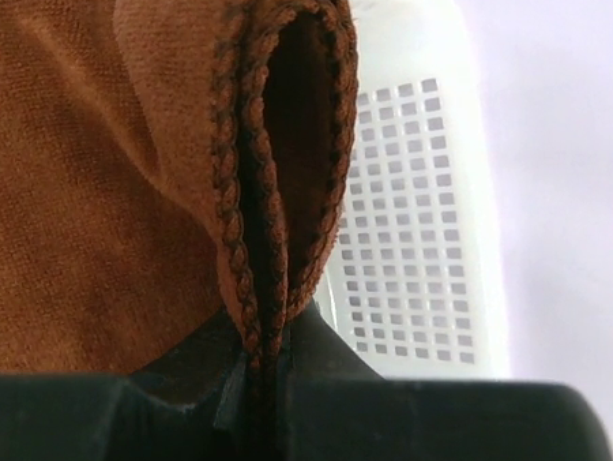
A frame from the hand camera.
point column 582, row 98 z distance from camera ... 25.5 centimetres
point column 422, row 288 z distance from camera ... 32.4 centimetres
point column 363, row 83 z distance from camera ... 31.4 centimetres
point column 319, row 386 z distance from camera ... 3.4 centimetres
point column 466, row 273 z distance from camera ... 30.5 centimetres
point column 101, row 188 z distance from camera ... 14.2 centimetres
